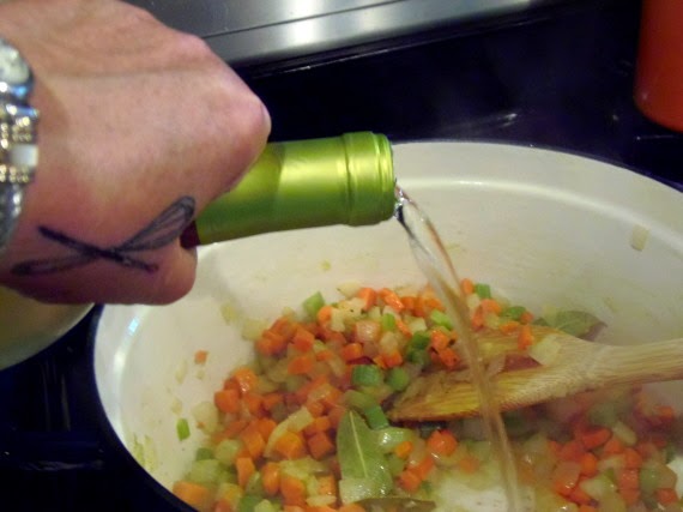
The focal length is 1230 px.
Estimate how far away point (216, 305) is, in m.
0.552
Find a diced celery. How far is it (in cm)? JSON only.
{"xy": [393, 438], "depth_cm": 54.8}
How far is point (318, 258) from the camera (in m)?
0.574
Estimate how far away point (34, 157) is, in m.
0.289
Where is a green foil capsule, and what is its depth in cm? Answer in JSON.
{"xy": [306, 190], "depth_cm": 35.5}
